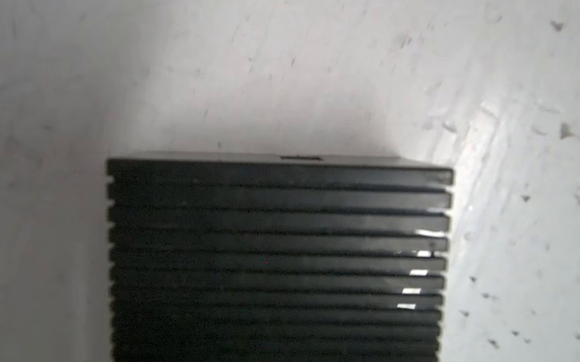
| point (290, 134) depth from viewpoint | 0.093 meters |
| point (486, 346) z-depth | 0.101 meters |
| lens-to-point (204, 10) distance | 0.089 meters |
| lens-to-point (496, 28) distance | 0.093 meters |
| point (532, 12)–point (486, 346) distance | 0.083 meters |
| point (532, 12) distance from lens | 0.093 meters |
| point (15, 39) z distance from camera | 0.087 meters |
